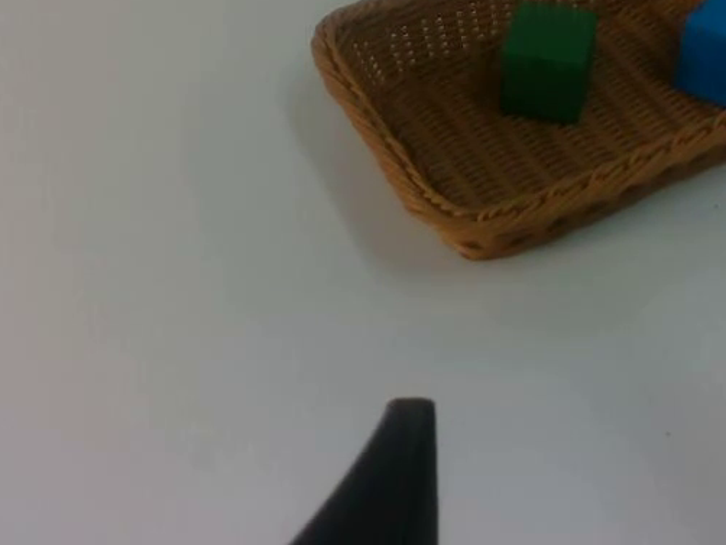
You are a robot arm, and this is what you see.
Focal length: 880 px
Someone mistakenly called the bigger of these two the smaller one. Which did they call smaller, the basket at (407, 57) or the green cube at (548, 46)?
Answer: the basket
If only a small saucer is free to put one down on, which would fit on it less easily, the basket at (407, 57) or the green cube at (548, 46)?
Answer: the basket
